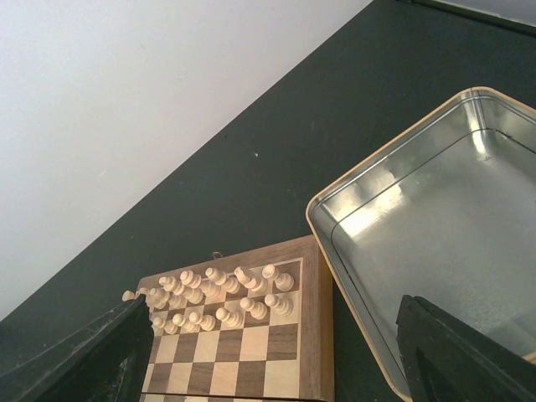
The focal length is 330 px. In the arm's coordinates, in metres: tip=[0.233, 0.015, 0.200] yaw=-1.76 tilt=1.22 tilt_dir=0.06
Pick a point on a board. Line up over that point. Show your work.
Board: at (276, 356)
Where the gripper would land: below the picture
Error right in the picture ≈ -0.110 m
Error up in the picture ≈ 0.040 m
Picture right, in the arm's axes = (cos(yaw), sin(yaw)) = (cos(-1.76), sin(-1.76)) = (-0.188, -0.982)
Picture up, in the arm's axes = (-sin(yaw), cos(yaw)) = (0.982, -0.188)
Move = error right * picture right + error up * picture up = -0.110 * (-0.188, -0.982) + 0.040 * (0.982, -0.188) = (0.060, 0.101) m
Target = tip + move = (0.233, 0.015) + (0.060, 0.101) = (0.293, 0.116) m
Length of the move = sqrt(0.060^2 + 0.101^2) = 0.117 m
Lined up already (within 0.02 m)? 0.117 >= 0.02, so no
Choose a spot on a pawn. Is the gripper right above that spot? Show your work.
Pawn: at (280, 305)
Where the gripper would land: below the picture
Error right in the picture ≈ -0.099 m
Error up in the picture ≈ 0.079 m
Picture right, in the arm's axes = (cos(yaw), sin(yaw)) = (cos(-1.76), sin(-1.76)) = (-0.188, -0.982)
Picture up, in the arm's axes = (-sin(yaw), cos(yaw)) = (0.982, -0.188)
Move = error right * picture right + error up * picture up = -0.099 * (-0.188, -0.982) + 0.079 * (0.982, -0.188) = (0.096, 0.082) m
Target = tip + move = (0.233, 0.015) + (0.096, 0.082) = (0.329, 0.097) m
Length of the move = sqrt(0.096^2 + 0.082^2) = 0.126 m
Lined up (within 0.02 m)? 0.126 >= 0.02, so no
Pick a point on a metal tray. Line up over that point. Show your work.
Metal tray: at (430, 219)
Where the gripper would land: below the picture
Error right in the picture ≈ 0.039 m
Error up in the picture ≈ 0.136 m
Picture right, in the arm's axes = (cos(yaw), sin(yaw)) = (cos(-1.76), sin(-1.76)) = (-0.188, -0.982)
Picture up, in the arm's axes = (-sin(yaw), cos(yaw)) = (0.982, -0.188)
Move = error right * picture right + error up * picture up = 0.039 * (-0.188, -0.982) + 0.136 * (0.982, -0.188) = (0.126, -0.064) m
Target = tip + move = (0.233, 0.015) + (0.126, -0.064) = (0.359, -0.049) m
Length of the move = sqrt(0.126^2 + (-0.064)^2) = 0.141 m
Lined up already (within 0.02 m)? 0.141 >= 0.02, so no
